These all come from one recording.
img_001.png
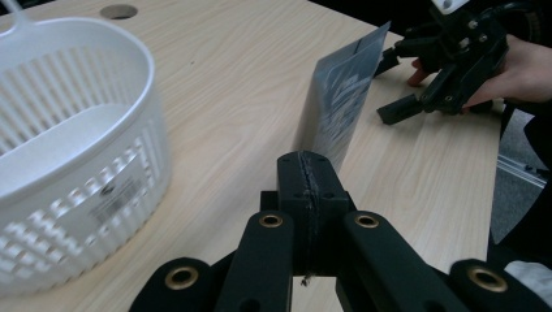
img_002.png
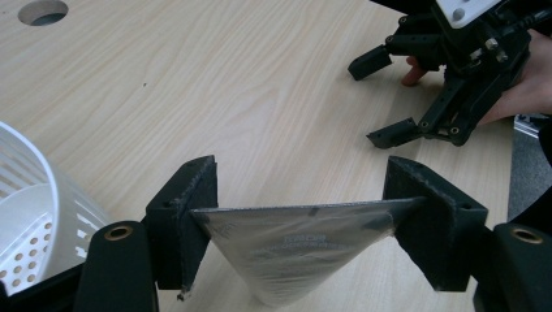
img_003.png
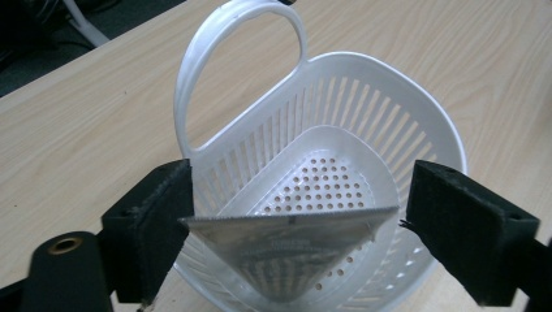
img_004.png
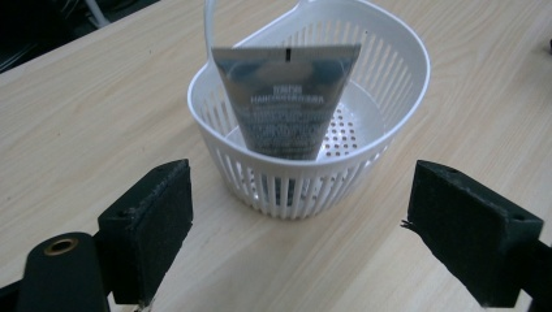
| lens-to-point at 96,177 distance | 0.250 metres. |
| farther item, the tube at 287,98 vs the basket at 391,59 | The basket. |
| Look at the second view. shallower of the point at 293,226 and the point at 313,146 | The point at 293,226. |
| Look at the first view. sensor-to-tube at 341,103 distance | 0.151 metres. |
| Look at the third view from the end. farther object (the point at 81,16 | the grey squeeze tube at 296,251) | The point at 81,16. |
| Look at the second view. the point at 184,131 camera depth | 0.256 metres. |
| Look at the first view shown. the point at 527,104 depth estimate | 0.300 metres. |
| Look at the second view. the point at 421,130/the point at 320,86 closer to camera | The point at 421,130. |
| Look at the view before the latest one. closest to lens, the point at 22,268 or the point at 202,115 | The point at 22,268. |
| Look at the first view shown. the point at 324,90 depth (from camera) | 0.132 metres. |
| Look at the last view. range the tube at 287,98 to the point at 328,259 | 0.136 metres. |
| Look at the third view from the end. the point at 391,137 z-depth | 0.243 metres. |
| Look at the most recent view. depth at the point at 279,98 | 0.136 metres. |
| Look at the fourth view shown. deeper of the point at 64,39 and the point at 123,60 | The point at 64,39. |
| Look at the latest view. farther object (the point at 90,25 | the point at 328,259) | The point at 90,25. |
